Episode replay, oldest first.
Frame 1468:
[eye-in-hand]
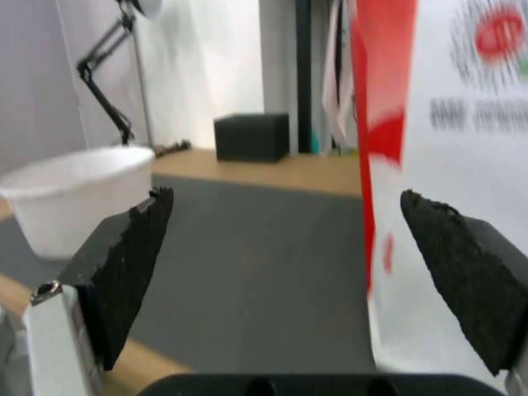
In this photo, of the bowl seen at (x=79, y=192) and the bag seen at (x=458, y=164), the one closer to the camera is the bag.
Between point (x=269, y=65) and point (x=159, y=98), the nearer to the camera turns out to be point (x=269, y=65).
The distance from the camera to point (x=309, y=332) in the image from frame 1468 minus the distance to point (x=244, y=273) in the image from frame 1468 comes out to -3.5 in.
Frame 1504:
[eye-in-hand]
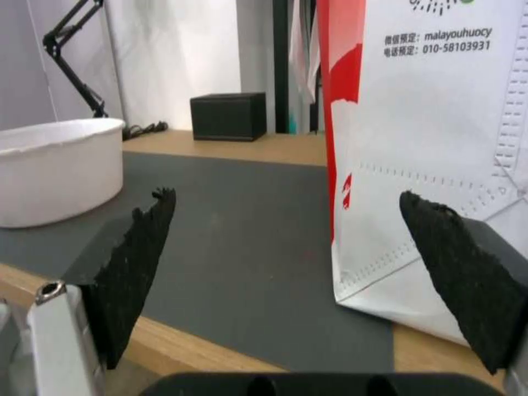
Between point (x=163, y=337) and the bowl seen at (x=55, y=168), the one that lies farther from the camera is the bowl seen at (x=55, y=168).
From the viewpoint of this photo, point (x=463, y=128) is 6.7 in away.
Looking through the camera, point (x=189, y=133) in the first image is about 41.2 in away.
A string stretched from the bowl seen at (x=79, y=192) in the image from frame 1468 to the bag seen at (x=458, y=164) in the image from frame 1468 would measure 17.3 in.
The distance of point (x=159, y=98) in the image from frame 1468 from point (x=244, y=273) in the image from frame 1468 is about 34.9 in.
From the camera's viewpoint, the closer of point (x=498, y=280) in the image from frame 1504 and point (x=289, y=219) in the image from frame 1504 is point (x=498, y=280) in the image from frame 1504.
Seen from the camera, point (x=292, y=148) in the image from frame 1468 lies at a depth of 43.0 in.
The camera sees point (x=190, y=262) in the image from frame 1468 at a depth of 15.7 in.
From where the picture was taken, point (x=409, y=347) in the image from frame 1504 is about 8.2 in away.
